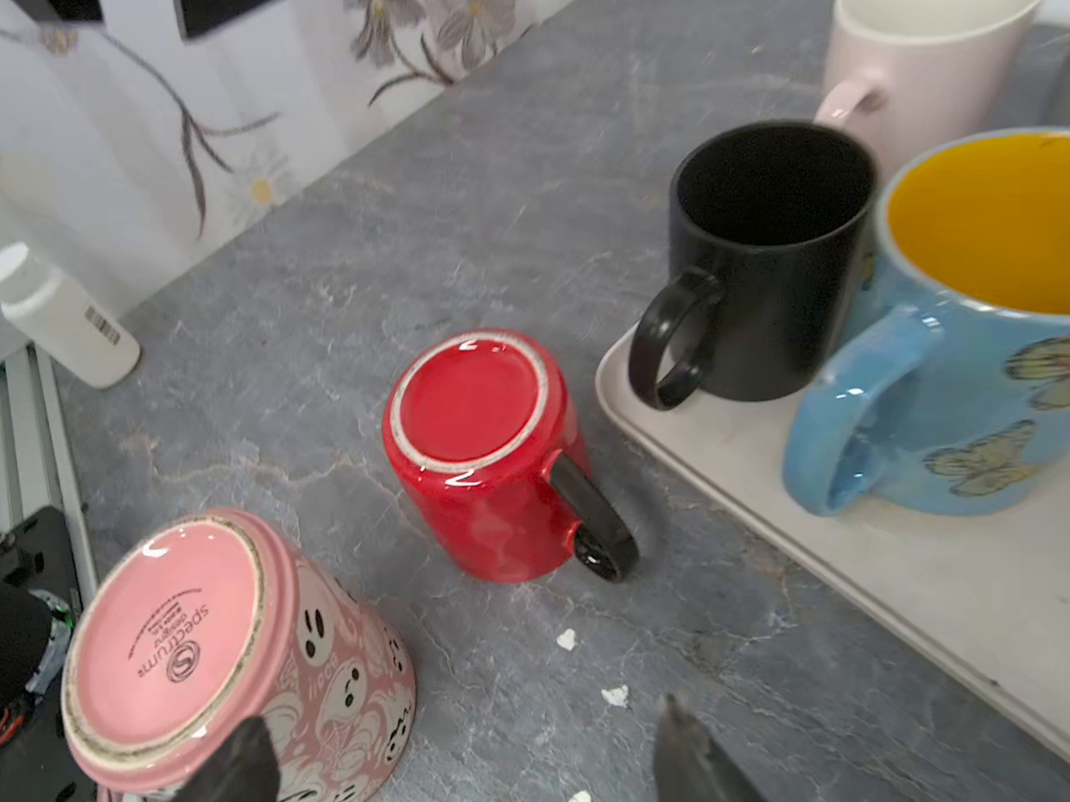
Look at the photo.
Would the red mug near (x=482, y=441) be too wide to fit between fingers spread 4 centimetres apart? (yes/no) Yes
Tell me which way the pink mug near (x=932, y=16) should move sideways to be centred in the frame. Left
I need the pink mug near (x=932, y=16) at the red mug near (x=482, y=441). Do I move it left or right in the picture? Left
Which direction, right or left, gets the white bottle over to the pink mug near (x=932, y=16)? Right
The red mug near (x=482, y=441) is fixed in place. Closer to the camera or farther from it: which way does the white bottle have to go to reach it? Closer
